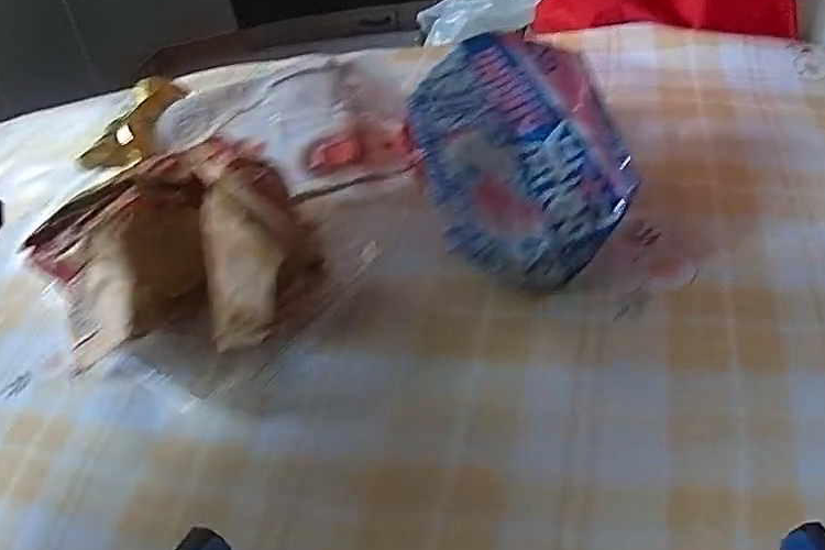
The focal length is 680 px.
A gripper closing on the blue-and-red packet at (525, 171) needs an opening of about 88 millimeters.
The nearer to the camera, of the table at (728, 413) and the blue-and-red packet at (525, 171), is the table.
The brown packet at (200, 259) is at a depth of 278 millimeters.
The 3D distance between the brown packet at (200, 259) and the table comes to 231 millimeters.
